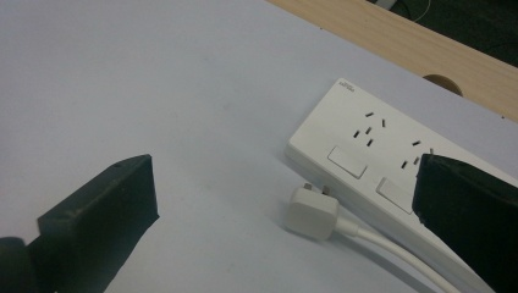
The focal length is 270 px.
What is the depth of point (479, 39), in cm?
112.5
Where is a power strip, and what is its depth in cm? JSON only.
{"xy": [358, 144], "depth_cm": 21.9}
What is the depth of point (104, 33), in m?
0.302
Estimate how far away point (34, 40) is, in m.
0.298
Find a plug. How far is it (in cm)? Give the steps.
Pixel: (312, 216)
Endpoints: (289, 202), (336, 218)
Size in pixels = sqrt((336 - 289)^2 + (218 - 202)^2) = 50 px
Real size: about 3.4 cm
Depth = focal length * real size / size in pixels = 270 * 3.4 / 50 = 18.4 cm
